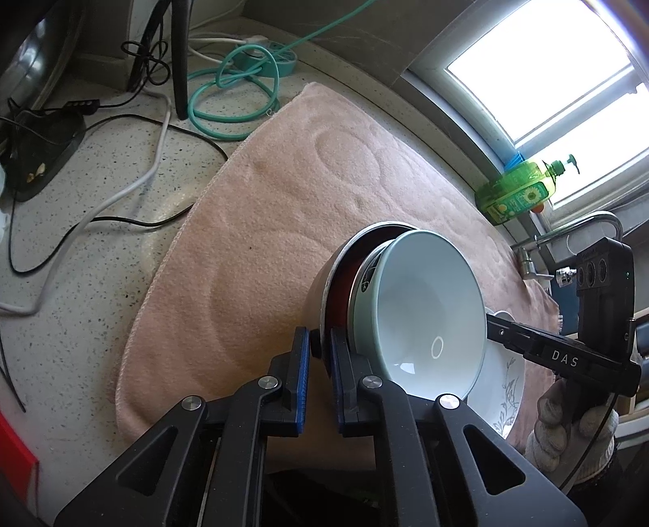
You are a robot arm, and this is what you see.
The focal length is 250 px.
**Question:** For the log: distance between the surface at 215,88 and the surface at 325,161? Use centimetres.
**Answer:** 20.7 centimetres

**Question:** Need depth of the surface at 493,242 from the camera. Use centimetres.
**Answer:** 40.9 centimetres

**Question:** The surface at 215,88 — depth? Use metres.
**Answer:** 0.260 metres

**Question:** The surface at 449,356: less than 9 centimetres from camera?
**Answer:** no

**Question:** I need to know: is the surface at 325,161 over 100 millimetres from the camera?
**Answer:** yes

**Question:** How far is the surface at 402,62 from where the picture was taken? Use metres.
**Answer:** 0.333 metres

